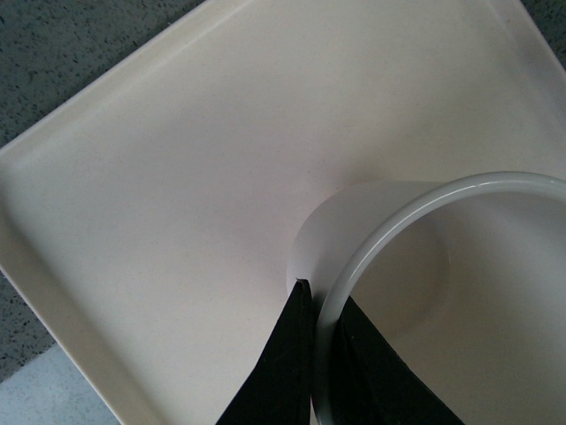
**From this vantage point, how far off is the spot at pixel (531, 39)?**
19.3 cm.

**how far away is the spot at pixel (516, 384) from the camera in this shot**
12.6 cm.

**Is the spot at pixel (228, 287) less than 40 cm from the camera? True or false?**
True.

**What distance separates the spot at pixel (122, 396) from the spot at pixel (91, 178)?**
11.8 cm.

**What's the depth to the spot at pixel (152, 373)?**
19.0 cm.

